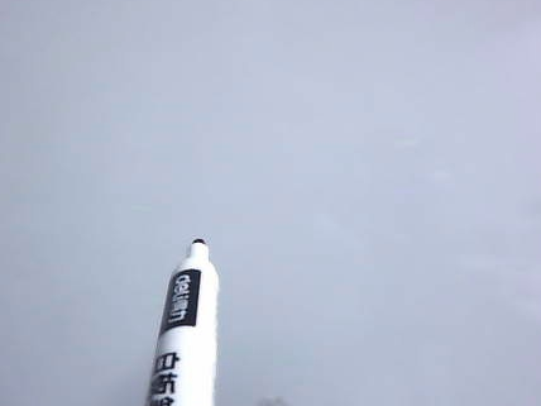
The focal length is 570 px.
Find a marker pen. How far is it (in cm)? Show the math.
Location: (182, 368)
Endpoints: (149, 375), (212, 387)
Apparent span = √((212 − 149)² + (387 − 375)²) = 64 px
True span ≈ 1.4 cm
Distance from the camera = focal length × true span ÷ apparent span = 570 × 1.4 ÷ 64 = 12.5 cm
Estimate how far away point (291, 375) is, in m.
0.30
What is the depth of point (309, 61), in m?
0.30
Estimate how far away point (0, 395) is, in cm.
35.2
